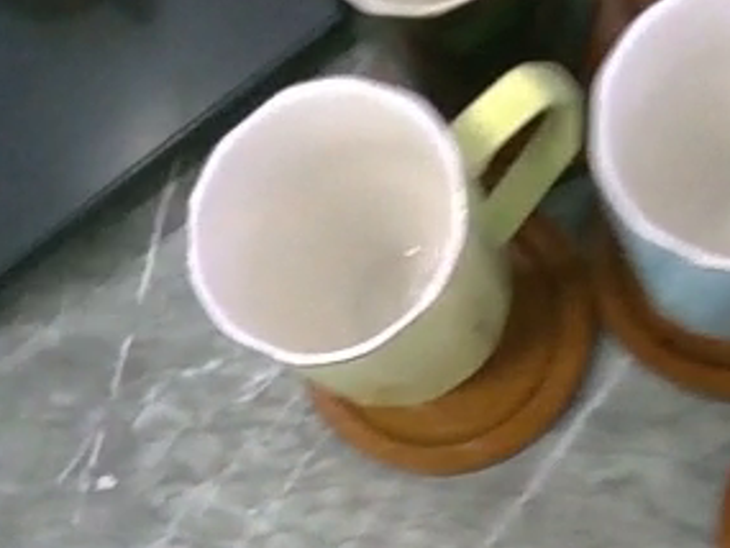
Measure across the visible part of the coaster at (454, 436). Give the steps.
Physical size ~ 9.5 cm
Edge pixels: (370, 455), (582, 290)
Apparent size = sqrt((582 - 370)**2 + (455 - 290)**2) = 269 px
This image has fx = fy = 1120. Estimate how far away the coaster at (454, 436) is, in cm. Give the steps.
Distance from the camera = focal length * physical size / apparent size = 1120 * 9.5 / 269 = 39.6 cm
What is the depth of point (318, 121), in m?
0.323
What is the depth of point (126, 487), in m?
0.457
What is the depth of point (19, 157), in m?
0.501
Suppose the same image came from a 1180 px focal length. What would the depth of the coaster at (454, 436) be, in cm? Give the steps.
Distance from the camera = focal length * physical size / apparent size = 1180 * 9.5 / 269 = 41.7 cm
